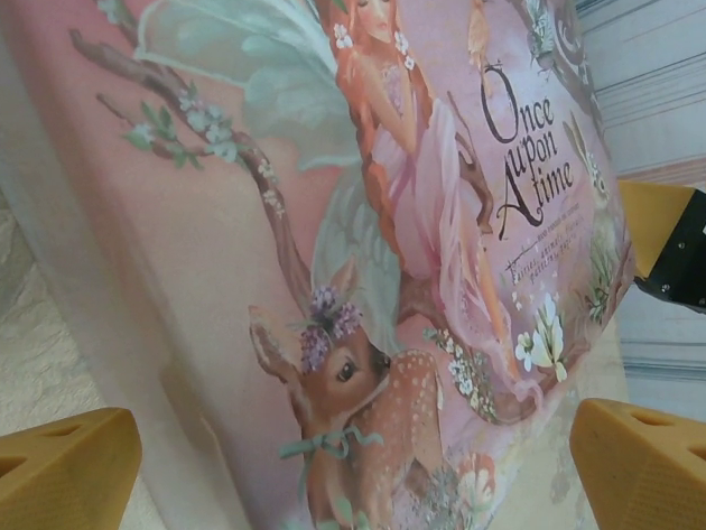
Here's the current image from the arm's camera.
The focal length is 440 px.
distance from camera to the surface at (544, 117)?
17.6 centimeters.

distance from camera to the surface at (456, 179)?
12.7 centimeters.

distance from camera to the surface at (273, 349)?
7.9 centimeters.

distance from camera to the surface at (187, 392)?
6.7 centimeters.

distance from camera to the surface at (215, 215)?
7.3 centimeters.

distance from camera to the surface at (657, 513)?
7.0 centimeters.

